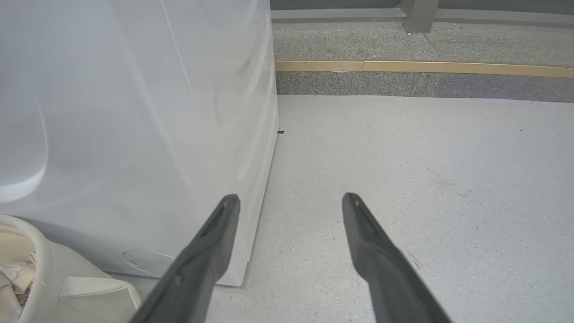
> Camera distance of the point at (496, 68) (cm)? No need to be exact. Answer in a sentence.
The estimated depth of the point at (496, 68) from the camera is 74 centimeters.
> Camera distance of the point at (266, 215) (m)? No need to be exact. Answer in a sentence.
Looking through the camera, the point at (266, 215) is about 0.53 meters away.
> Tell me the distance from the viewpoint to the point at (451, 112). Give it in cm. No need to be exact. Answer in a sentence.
The point at (451, 112) lies at roughly 76 centimeters from the camera.
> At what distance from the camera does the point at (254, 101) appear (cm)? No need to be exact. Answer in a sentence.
The z-distance from the camera to the point at (254, 101) is 43 centimeters.
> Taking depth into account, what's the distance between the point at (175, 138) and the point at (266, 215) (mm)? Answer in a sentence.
The actual distance between the point at (175, 138) and the point at (266, 215) is close to 355 millimeters.
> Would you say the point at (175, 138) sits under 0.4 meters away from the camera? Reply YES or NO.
YES
